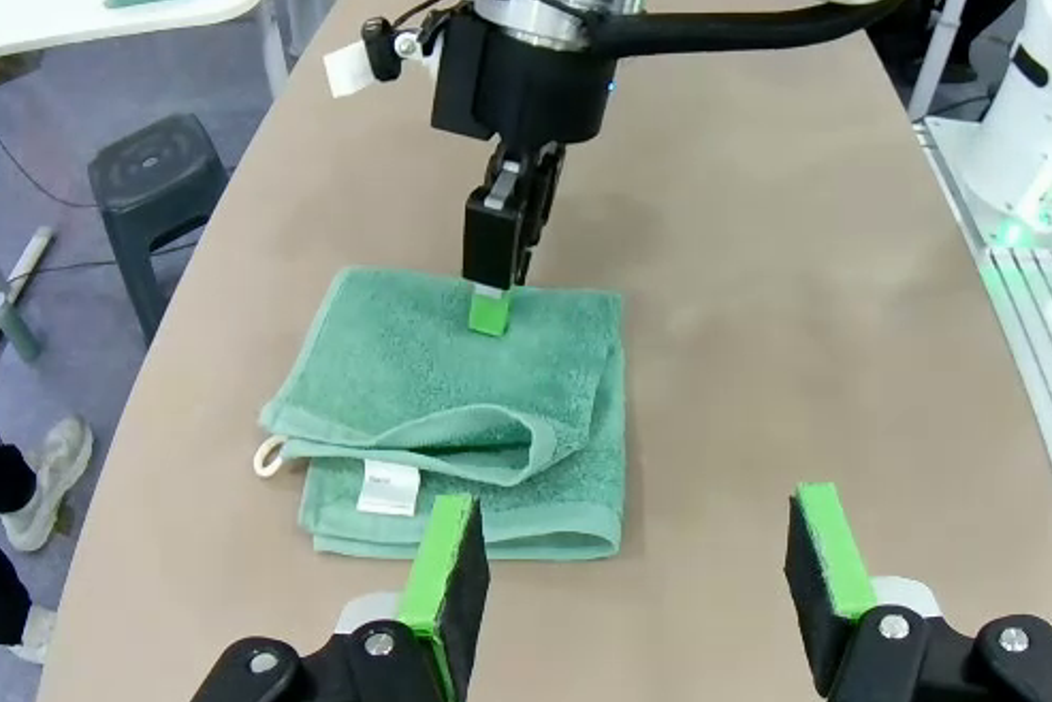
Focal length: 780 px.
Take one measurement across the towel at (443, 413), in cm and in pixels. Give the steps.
Real span ≈ 20.8 cm
Edge pixels: (263, 411), (622, 416)
Apparent span = √((622 - 263)² + (416 - 411)²) = 359 px
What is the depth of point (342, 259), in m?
0.520
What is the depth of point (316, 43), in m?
0.726
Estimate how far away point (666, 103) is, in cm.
67.5
